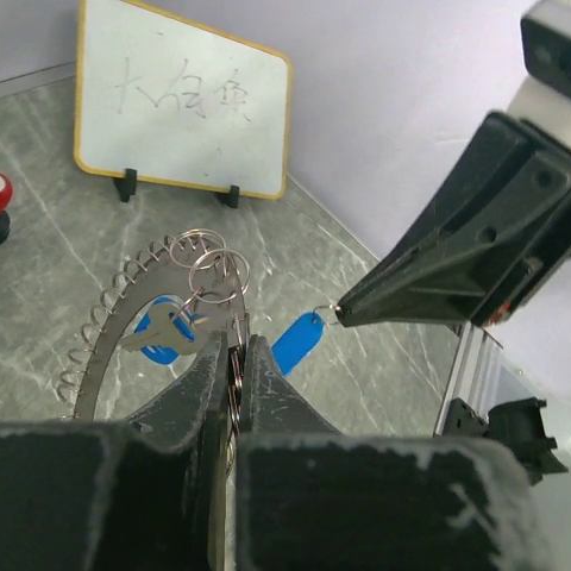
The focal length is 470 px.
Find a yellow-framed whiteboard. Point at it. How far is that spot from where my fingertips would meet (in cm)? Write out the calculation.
Where the fingertips would meet: pixel (265, 347), depth ≈ 14.9 cm
Yellow-framed whiteboard: pixel (182, 101), depth ≈ 59.7 cm
Ahead = object depth − fingertip depth = 59.7 − 14.9 = 44.8 cm
Right of the fingertips ≈ -10.3 cm
Down from the fingertips ≈ -25.9 cm
Straight-line distance = √(ahead² + right² + down²) = √(44.8² + (-10.3)² + (-25.9)²) = 52.8 cm
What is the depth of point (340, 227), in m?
0.78
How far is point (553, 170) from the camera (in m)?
0.20
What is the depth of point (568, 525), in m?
0.69
